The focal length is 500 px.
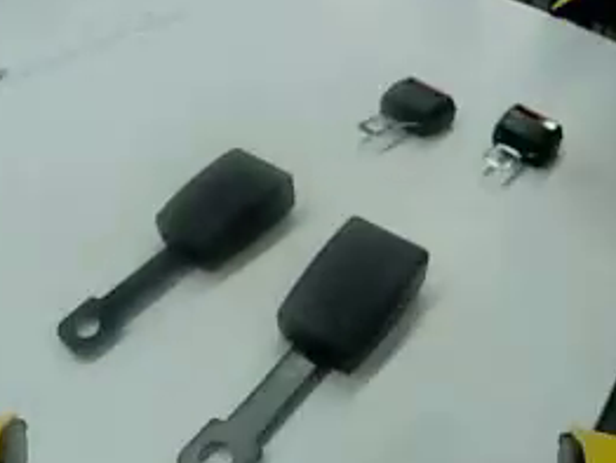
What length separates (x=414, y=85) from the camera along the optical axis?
389 mm

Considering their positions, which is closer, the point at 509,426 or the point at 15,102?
the point at 509,426

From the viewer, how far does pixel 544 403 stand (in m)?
0.22

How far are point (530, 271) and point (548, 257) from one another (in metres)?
0.02

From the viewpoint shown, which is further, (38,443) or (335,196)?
(335,196)

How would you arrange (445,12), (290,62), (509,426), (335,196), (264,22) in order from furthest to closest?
(445,12) → (264,22) → (290,62) → (335,196) → (509,426)

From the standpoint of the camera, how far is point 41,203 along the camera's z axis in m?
0.29

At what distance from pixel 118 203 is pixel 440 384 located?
0.707 ft

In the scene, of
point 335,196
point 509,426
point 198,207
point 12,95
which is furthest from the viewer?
point 12,95

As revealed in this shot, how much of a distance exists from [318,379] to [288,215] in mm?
113

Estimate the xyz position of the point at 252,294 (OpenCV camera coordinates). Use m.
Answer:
(-0.029, 0.034, 0.259)

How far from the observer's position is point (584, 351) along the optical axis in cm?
24.8

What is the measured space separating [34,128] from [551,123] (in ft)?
1.38

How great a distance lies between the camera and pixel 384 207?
1.052 feet

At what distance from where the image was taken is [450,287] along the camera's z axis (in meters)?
0.28

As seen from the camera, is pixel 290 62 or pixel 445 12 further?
pixel 445 12

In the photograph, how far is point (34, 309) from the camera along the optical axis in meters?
0.23

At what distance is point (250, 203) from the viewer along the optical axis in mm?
274

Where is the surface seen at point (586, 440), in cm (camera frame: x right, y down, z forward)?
(6.4, 4.9, 9.4)

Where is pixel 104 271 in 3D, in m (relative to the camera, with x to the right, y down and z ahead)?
(-0.112, 0.023, 0.258)

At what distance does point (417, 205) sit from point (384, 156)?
0.06m

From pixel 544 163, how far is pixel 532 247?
0.11 metres

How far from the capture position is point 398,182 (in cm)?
34.1
